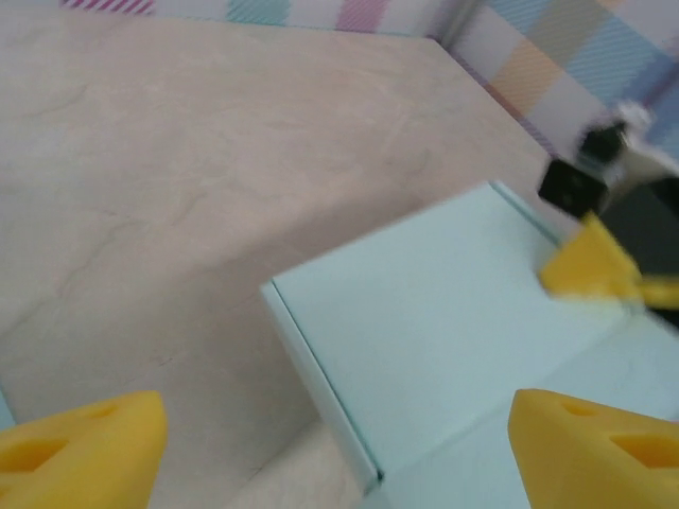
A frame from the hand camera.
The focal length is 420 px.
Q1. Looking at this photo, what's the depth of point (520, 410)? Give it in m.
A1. The camera is 0.089 metres from point (520, 410).

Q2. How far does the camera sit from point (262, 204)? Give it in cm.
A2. The depth is 34.1 centimetres.

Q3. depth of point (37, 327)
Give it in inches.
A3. About 8.9 inches.

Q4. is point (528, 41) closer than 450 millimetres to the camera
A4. Nope.

